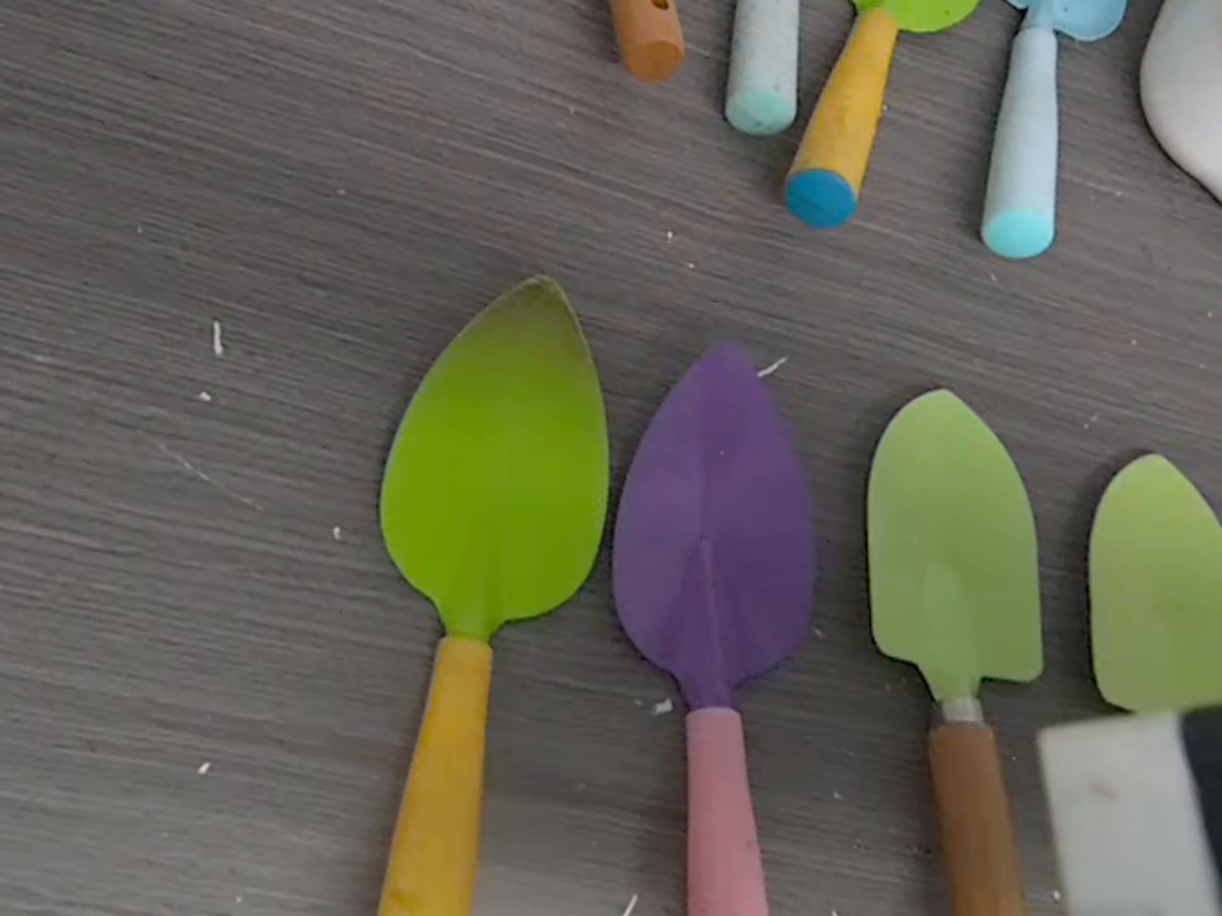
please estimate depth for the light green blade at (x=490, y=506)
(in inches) 14.9
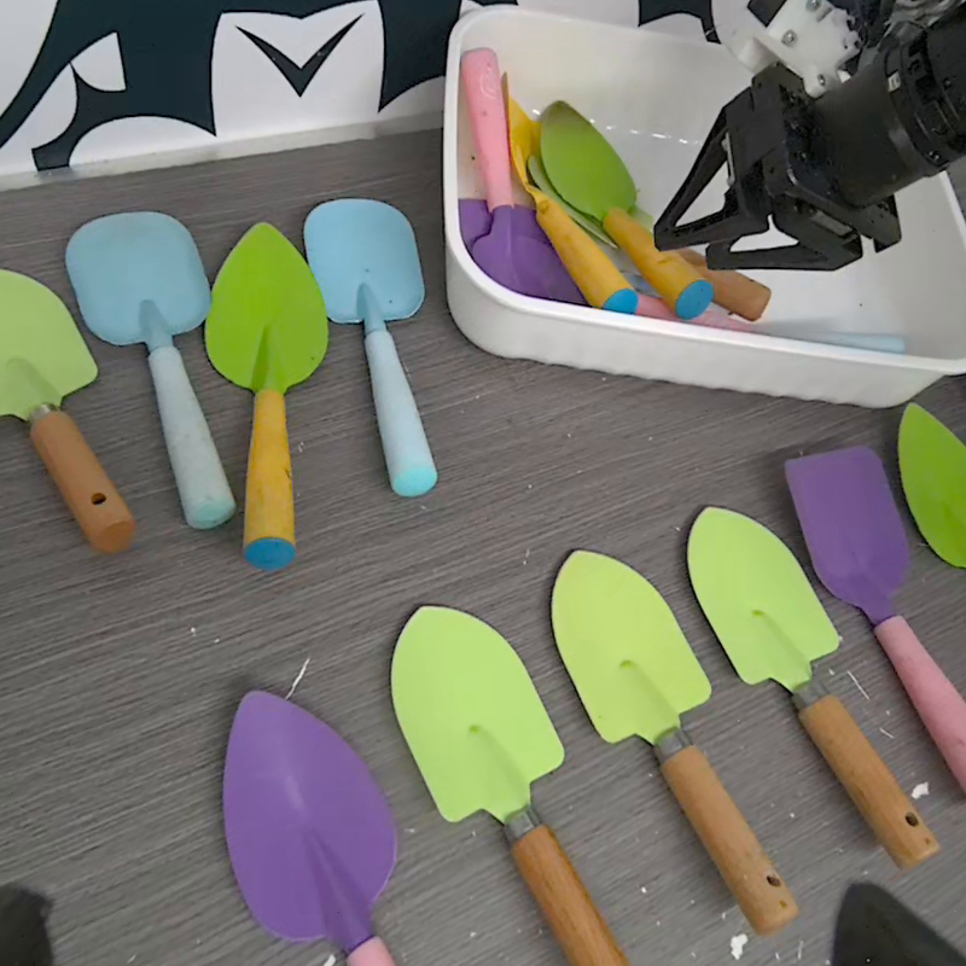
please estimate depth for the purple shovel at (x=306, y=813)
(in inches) 14.3
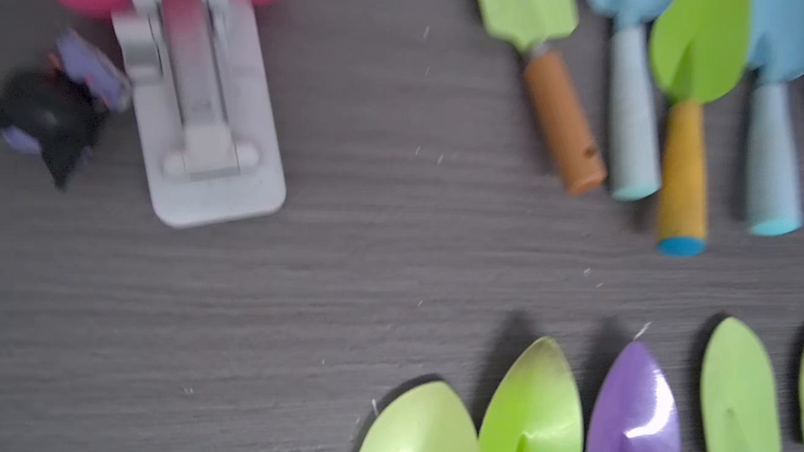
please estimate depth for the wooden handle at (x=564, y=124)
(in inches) 9.2
